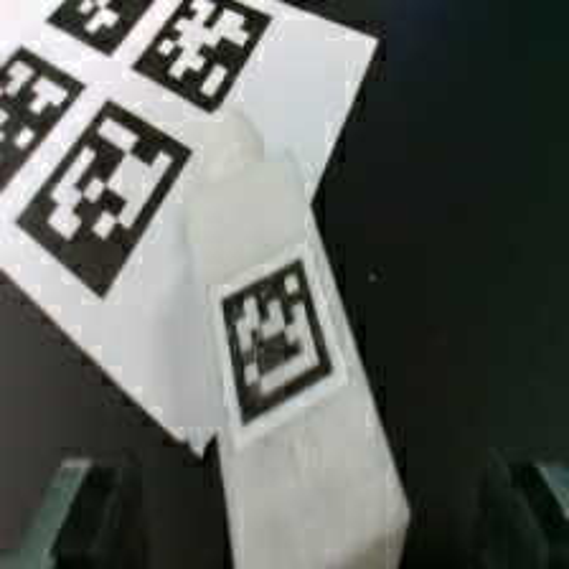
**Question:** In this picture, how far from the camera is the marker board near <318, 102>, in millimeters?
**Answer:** Roughly 167mm from the viewpoint.

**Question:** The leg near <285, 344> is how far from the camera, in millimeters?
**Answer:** 86mm from the camera.

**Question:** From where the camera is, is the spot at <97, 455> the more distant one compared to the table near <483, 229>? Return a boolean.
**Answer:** false

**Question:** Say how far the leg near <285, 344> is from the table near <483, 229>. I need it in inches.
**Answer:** It's about 3.3in.

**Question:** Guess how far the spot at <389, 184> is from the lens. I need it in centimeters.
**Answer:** Roughly 14.6cm.

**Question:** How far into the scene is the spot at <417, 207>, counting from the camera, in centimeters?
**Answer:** Somewhere near 14.1cm.

